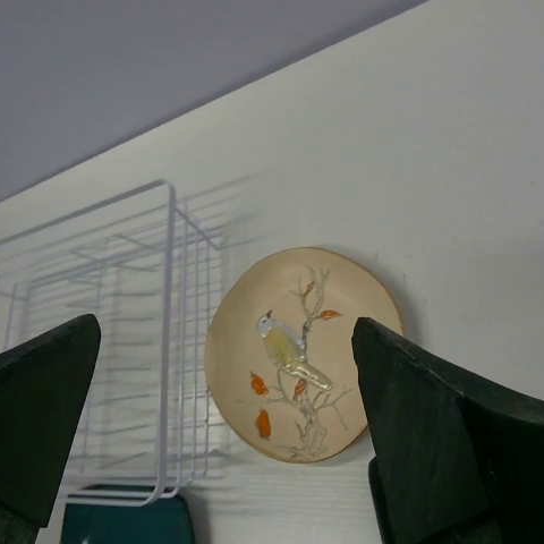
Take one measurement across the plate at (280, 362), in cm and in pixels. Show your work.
True span ≈ 21.0 cm
Opposite edges: (260, 450), (334, 253)
Apparent span = √((334 - 260)² + (450 - 253)²) = 210 px
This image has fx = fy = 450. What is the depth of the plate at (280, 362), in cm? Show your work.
Distance = focal length · true span / apparent span = 450 · 21.0 / 210 = 45.0 cm
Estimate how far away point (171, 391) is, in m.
0.514
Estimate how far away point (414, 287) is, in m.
0.418
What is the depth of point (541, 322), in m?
0.358
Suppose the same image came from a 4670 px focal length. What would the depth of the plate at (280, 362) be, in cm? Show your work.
Distance = focal length · true span / apparent span = 4670 · 21.0 / 210 = 467.0 cm
